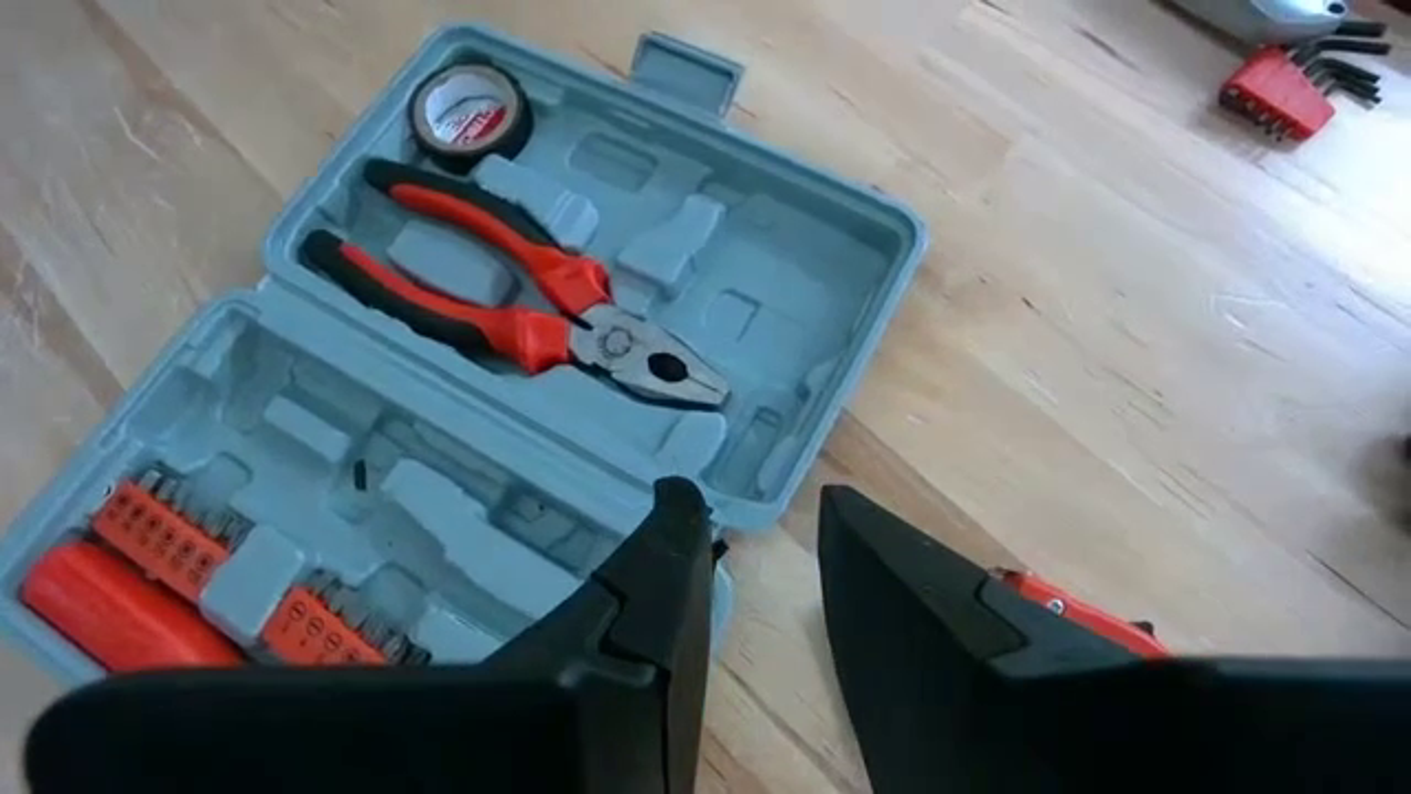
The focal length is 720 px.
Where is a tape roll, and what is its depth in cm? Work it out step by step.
Location: (472, 117)
Edge pixels: (413, 134), (524, 98)
Size in the image = √((524 − 413)² + (134 − 98)²) = 117 px
Actual size ≈ 4.3 cm
Distance = focal length × actual size ÷ size in the image = 720 × 4.3 ÷ 117 = 26.5 cm
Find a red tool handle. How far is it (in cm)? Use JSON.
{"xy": [521, 331], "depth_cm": 23.2}
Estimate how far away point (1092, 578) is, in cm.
21.8
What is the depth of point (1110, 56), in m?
0.281
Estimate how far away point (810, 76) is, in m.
0.286
